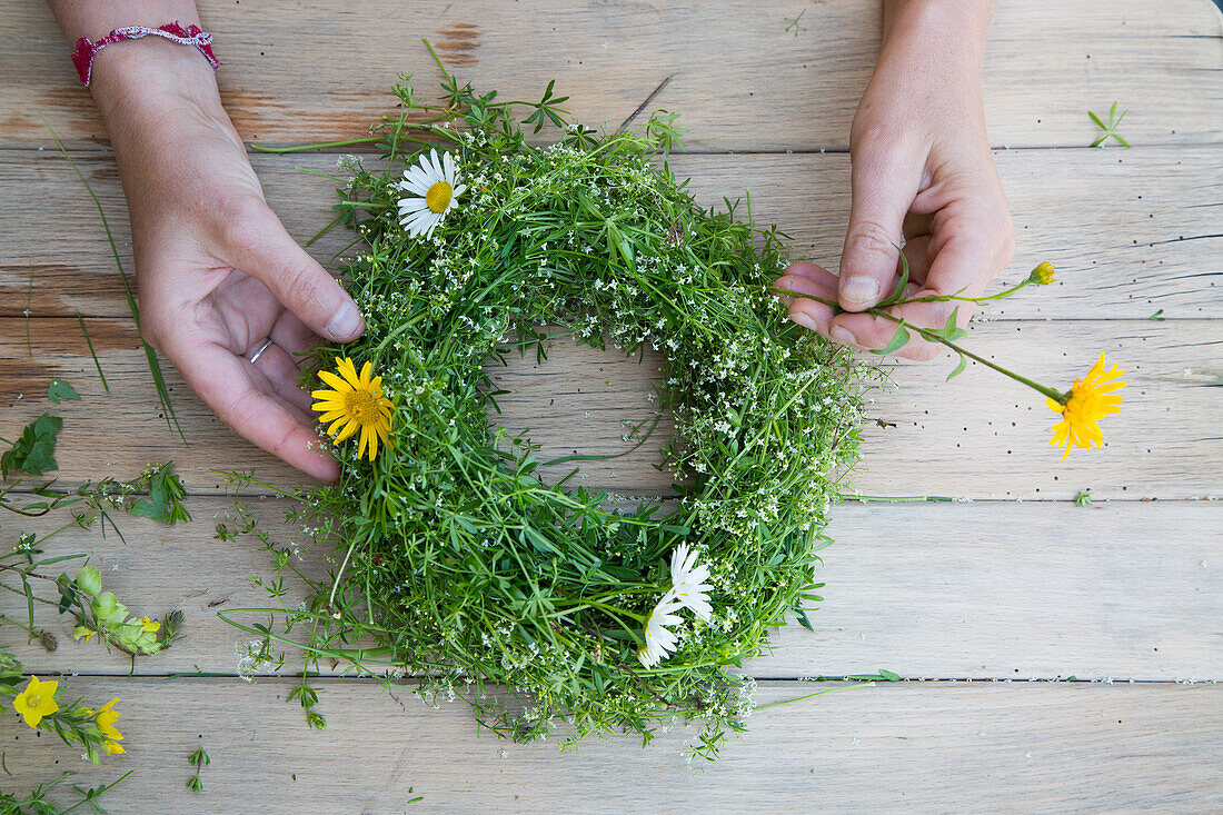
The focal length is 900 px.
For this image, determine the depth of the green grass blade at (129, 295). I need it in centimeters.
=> ~42.3 cm.
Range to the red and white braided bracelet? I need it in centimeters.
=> ~40.2 cm.
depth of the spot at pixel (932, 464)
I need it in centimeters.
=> ~43.1 cm.
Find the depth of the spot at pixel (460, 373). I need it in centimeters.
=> ~37.9 cm.
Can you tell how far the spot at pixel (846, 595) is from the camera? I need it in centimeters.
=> ~42.6 cm.
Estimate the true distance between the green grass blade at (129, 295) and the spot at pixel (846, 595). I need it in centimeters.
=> ~36.7 cm.
